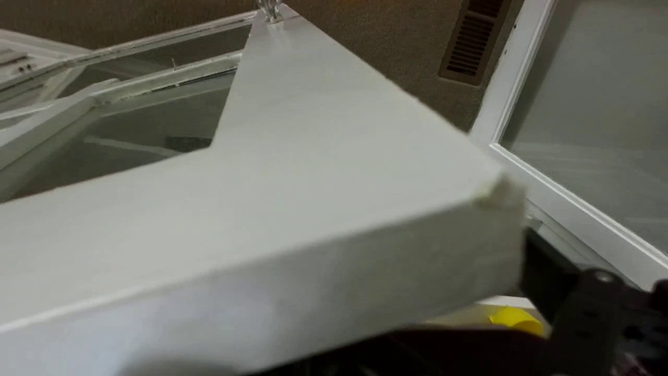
point 19,49 observed depth ... 844 millimeters
point 518,155 to point 424,81 straight line ... 328 millimeters
viewer distance to point 518,155 ... 1020 millimeters
point 546,237 range from camera ... 811 millimeters
farther one between point 266,296 and point 577,298 ... Point 577,298
